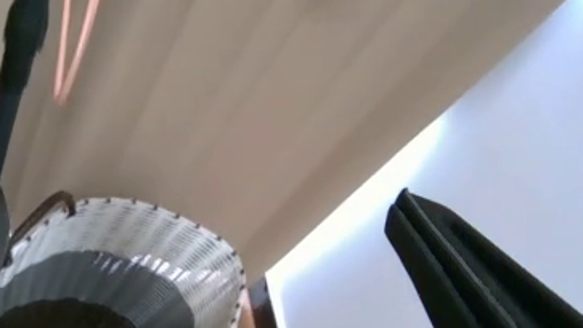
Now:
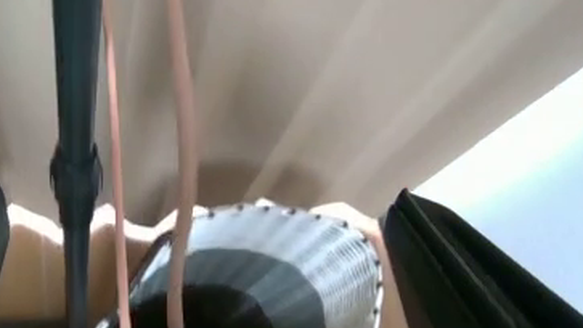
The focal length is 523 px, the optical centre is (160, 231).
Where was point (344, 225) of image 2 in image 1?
[218, 239]
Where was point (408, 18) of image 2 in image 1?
[277, 76]
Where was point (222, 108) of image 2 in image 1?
[125, 135]
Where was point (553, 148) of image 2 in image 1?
[383, 213]
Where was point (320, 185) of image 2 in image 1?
hidden
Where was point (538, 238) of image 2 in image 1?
[374, 288]
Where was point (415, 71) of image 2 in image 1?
[282, 129]
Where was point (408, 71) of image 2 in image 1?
[277, 128]
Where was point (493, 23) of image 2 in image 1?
[338, 95]
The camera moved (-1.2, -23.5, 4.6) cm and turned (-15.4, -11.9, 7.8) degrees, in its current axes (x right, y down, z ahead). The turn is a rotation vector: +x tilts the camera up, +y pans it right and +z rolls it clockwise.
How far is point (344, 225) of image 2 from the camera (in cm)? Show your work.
Match in image 1: (218, 239)
Lens distortion: small
With the camera's turn undone = (218, 239) rotated by (15.4, 11.9, -7.8) degrees = (327, 76)
Disparity in y = 76 - 225 = -149 px
Pixels from centre = 76 - 231 = -155 px
Depth = (focal length * move down - pixels from centre * move ahead) / disparity = (523 * (-23.5) - (-155) * 4.6) / (-149) = (-12290.5 - (-713)) / (-149) = -11577.5 / (-149) = 77.7 cm
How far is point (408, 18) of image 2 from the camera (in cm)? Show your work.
Match in image 1: (277, 76)
Lens distortion: small
With the camera's turn undone = (277, 76) rotated by (15.4, 11.9, -7.8) degrees = (386, -141)
Disparity in y = -141 - 18 = -159 px
Pixels from centre = -141 - 231 = -372 px
Depth = (focal length * move down - pixels from centre * move ahead) / disparity = (523 * (-23.5) - (-372) * 4.6) / (-159) = (-12290.5 - (-1711.2)) / (-159) = -10579.3 / (-159) = 66.5 cm
